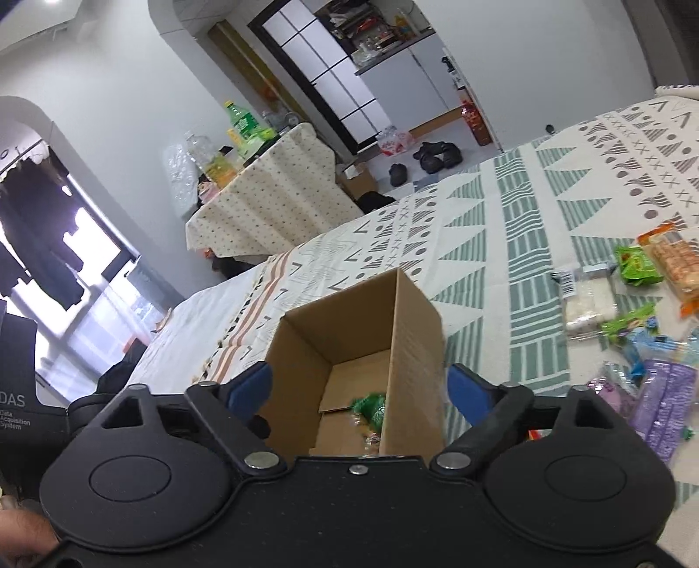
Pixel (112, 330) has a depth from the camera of 216.7 centimetres.
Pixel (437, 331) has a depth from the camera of 28.4 centimetres.
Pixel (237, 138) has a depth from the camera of 110.6 centimetres.
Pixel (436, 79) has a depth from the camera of 208.3 centimetres.
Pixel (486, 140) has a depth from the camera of 159.9 centimetres.
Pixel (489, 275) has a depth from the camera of 34.9 centimetres.
